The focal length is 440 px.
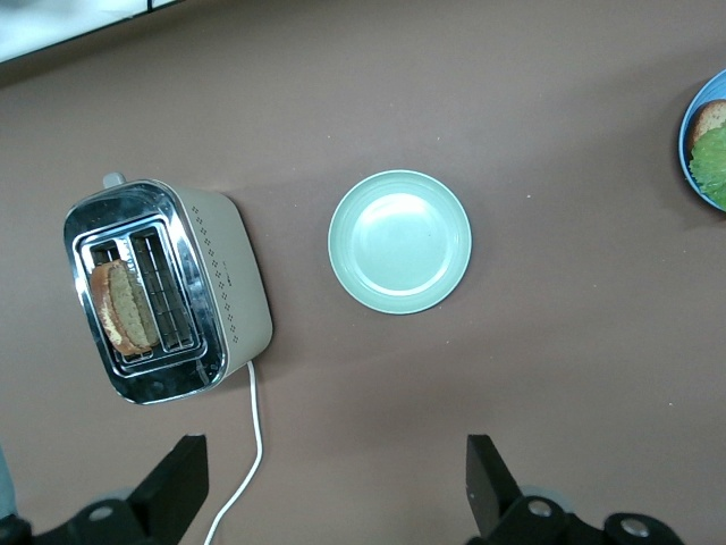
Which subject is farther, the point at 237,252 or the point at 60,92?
the point at 60,92

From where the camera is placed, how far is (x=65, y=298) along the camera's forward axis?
701 mm

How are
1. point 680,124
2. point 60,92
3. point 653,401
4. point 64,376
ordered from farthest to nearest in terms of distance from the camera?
1. point 64,376
2. point 60,92
3. point 653,401
4. point 680,124

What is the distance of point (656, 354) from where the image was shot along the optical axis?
0.609m

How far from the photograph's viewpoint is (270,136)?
0.638 metres

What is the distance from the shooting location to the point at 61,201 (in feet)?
2.246

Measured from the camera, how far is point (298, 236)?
64.8cm

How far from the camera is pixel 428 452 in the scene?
660 mm

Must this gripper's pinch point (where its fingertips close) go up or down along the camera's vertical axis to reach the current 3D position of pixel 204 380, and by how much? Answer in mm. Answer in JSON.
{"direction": "down", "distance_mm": 54}

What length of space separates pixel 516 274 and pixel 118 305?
500mm

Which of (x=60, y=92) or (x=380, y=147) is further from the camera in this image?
(x=60, y=92)

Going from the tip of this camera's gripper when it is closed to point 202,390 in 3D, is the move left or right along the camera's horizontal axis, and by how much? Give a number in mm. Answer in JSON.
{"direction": "left", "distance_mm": 175}

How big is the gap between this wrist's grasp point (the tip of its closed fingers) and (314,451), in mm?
561

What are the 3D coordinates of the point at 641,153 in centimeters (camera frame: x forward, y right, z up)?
(58.4, 36.9, 16.6)

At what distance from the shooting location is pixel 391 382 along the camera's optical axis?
0.655 meters

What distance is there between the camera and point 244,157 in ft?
2.117

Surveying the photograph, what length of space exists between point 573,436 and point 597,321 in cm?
17.1

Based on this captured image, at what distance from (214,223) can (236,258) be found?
5.7cm

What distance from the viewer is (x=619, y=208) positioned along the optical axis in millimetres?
595

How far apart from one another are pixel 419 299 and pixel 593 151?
1.017 ft

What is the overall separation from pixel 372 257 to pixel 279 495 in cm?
40.8

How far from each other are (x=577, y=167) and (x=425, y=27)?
0.927ft

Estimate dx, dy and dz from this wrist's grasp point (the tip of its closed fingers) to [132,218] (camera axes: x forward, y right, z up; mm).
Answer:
(315, -247, 127)

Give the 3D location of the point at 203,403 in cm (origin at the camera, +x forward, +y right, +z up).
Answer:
(69.3, -25.8, -20.0)

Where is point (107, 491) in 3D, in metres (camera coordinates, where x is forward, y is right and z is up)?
(0.729, -0.435, -0.358)

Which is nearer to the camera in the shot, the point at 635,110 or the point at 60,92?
the point at 635,110

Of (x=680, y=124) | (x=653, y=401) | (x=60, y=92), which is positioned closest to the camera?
(x=680, y=124)
